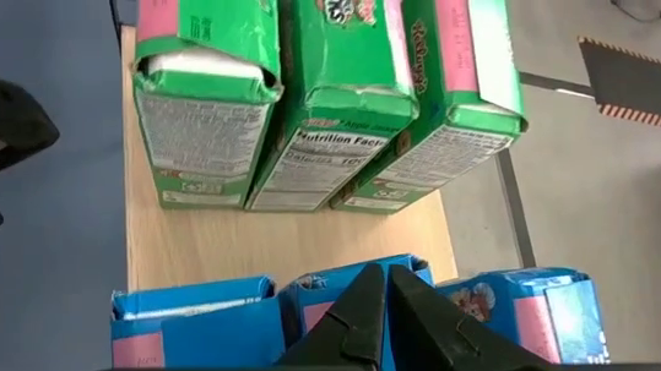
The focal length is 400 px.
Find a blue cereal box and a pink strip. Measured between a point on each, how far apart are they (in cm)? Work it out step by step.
Blue cereal box: at (535, 304), depth ≈ 12.8 cm
Pink strip: at (464, 63), depth ≈ 14.8 cm
Offset in the image plane ≈ 8.7 cm
Depth offset = 14.8 − 12.8 = 2.0 cm
Total distance = √(offset in the image plane² + depth offset²) = √(8.7² + 2.0²) = 8.9 cm
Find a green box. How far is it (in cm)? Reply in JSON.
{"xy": [350, 102], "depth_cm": 12.6}
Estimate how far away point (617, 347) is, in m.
1.674
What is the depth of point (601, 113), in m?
2.115
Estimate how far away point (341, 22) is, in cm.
13.0
